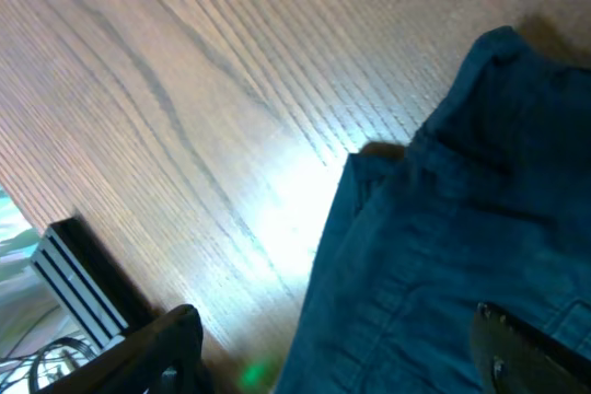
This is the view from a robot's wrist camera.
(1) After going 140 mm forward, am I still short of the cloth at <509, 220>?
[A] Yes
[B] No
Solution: B
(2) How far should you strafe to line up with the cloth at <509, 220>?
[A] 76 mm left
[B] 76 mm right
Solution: B
